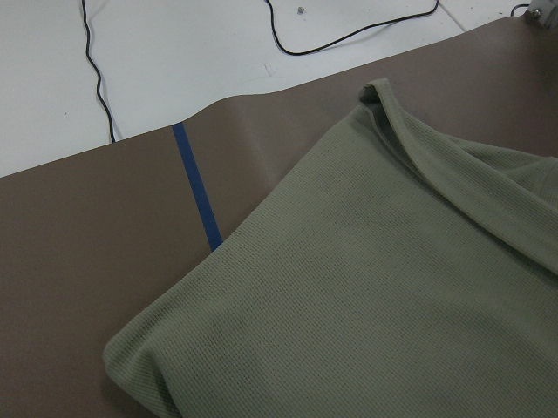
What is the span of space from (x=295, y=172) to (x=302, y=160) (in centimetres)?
1.3

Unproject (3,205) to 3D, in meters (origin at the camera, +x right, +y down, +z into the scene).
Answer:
(-0.227, -0.005, 0.333)

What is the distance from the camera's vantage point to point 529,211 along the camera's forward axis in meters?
0.305

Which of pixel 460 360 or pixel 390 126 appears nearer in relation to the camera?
pixel 460 360

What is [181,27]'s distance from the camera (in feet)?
1.927

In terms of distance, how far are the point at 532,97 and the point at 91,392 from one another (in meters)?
0.423

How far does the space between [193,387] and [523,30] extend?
44.2cm

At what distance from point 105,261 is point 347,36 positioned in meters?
0.443

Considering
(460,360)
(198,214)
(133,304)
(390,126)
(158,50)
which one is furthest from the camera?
(158,50)

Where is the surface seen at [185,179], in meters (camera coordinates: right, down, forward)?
(-0.078, -0.026, 0.336)

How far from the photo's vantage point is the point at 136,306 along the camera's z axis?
28.8 centimetres

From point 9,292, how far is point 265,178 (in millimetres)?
209

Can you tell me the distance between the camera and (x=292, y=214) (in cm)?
31.5

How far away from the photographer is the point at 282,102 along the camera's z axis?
0.372 m

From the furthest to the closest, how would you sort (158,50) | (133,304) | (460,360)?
(158,50) → (133,304) → (460,360)

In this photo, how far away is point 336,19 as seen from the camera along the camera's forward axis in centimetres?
58.3

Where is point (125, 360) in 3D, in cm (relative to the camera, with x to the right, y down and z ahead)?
(-10.3, 9.9, 26.9)

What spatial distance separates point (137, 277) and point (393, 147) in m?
0.226

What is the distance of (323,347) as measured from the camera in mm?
267

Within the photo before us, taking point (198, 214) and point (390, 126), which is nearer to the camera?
point (198, 214)

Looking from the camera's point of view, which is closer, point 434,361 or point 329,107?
point 434,361

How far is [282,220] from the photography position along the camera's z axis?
31.3cm

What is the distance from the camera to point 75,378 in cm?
26.6
